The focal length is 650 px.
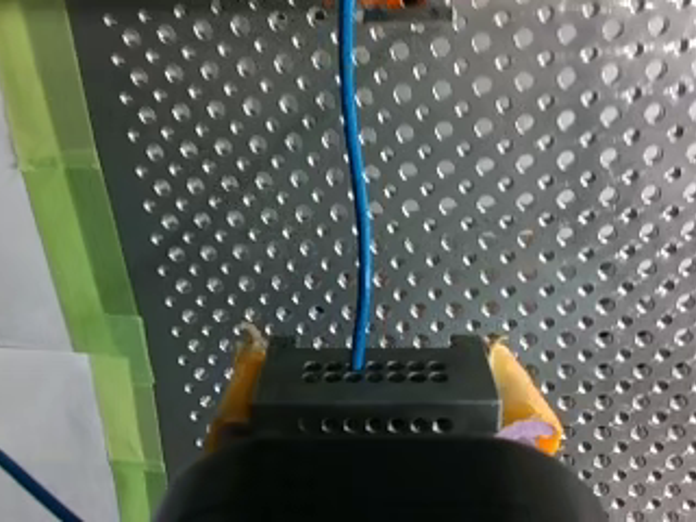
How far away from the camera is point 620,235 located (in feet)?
1.101

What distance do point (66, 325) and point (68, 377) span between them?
3.9cm

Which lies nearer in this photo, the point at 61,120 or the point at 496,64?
the point at 496,64

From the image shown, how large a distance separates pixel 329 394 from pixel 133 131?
0.996 ft

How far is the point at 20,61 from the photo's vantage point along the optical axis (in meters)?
0.367

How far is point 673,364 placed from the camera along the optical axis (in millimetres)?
353

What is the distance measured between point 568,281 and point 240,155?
190 millimetres

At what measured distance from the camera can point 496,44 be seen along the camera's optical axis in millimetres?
318

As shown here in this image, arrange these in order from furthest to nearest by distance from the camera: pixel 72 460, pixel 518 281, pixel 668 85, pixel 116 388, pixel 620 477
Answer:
pixel 72 460, pixel 116 388, pixel 620 477, pixel 518 281, pixel 668 85

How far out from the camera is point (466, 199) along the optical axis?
344 millimetres

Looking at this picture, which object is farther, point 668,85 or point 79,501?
point 79,501

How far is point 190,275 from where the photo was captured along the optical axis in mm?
390

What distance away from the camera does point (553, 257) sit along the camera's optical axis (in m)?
0.347

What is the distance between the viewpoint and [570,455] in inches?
15.09

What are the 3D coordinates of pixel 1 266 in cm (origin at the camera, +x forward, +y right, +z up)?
(41.4, -21.5, -0.4)

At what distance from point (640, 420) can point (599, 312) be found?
0.072m

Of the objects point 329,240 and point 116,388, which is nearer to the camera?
point 329,240

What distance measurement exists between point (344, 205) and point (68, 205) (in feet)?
0.541

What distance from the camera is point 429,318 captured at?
370mm

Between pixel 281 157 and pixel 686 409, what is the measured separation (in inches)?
10.41

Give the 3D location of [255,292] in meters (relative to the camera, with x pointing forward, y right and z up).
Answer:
(0.386, -0.054, -0.019)

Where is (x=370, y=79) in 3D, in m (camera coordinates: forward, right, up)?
(0.334, 0.012, 0.092)

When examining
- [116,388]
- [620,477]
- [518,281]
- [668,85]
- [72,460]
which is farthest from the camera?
[72,460]
